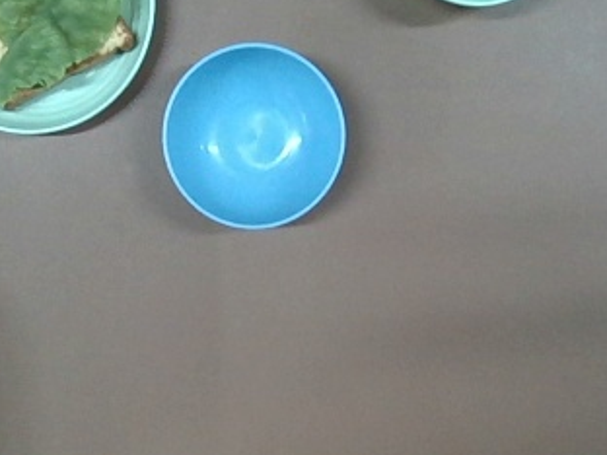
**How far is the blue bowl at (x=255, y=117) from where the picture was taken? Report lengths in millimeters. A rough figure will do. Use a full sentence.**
The z-distance from the camera to the blue bowl at (x=255, y=117) is 601 millimeters.

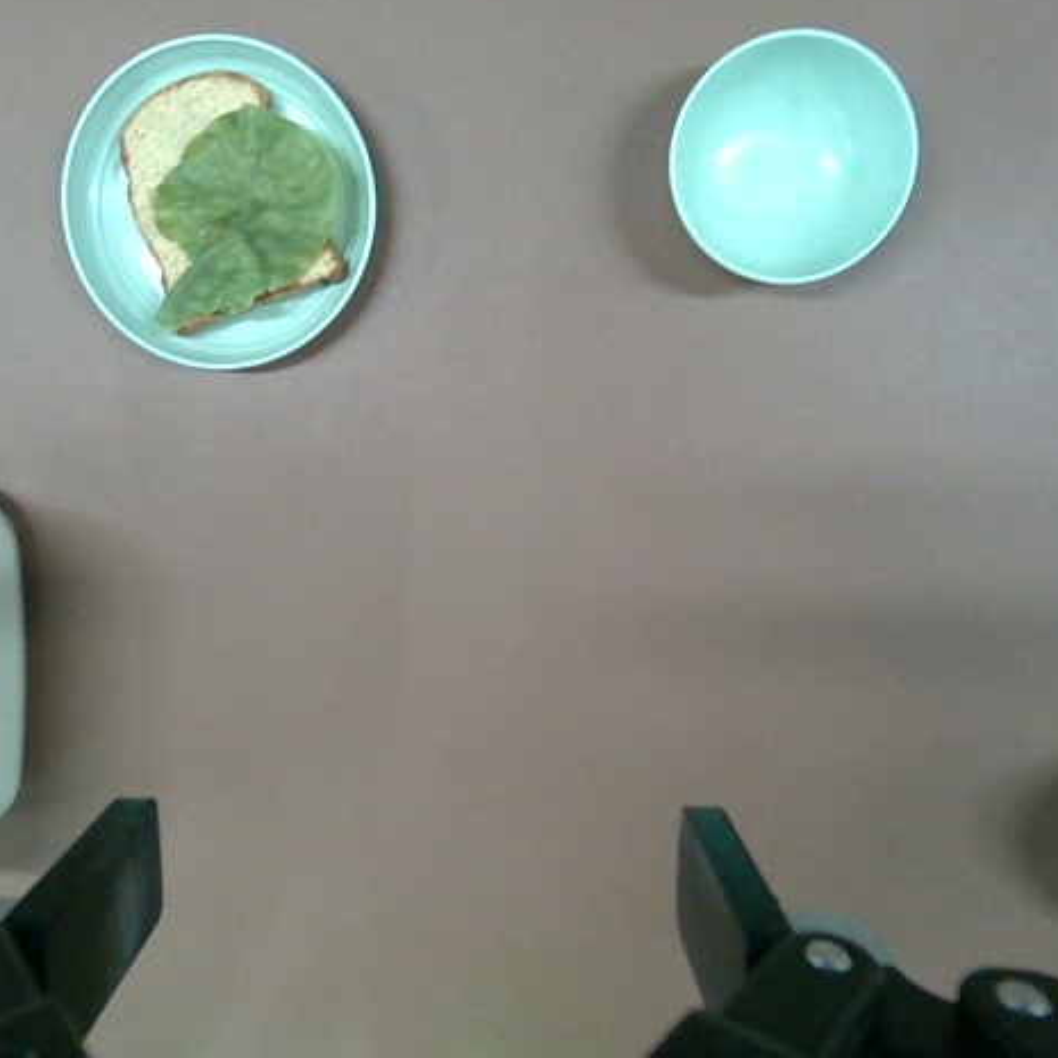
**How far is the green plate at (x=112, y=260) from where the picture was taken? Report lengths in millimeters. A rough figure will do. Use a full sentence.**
The z-distance from the camera to the green plate at (x=112, y=260) is 564 millimeters.

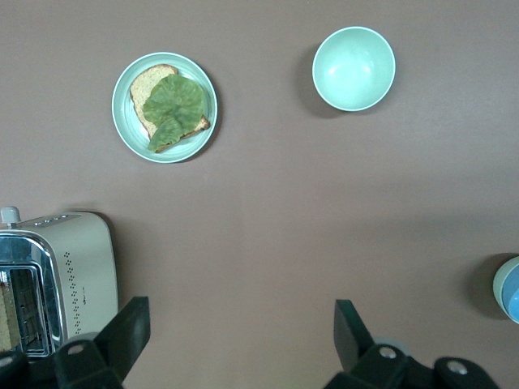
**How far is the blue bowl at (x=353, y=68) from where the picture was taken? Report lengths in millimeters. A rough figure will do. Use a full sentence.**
The z-distance from the camera to the blue bowl at (x=353, y=68) is 557 millimeters.

